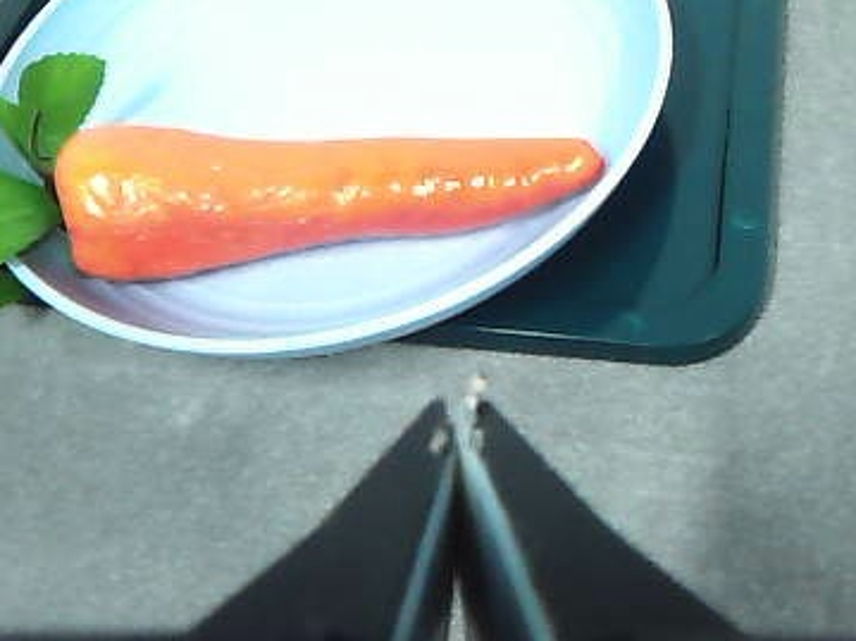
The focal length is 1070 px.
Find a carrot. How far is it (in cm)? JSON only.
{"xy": [160, 201], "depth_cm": 26.6}
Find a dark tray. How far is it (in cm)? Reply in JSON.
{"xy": [659, 282], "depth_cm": 27.4}
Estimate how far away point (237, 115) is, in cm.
33.5
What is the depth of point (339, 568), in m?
0.088
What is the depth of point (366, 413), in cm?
27.0
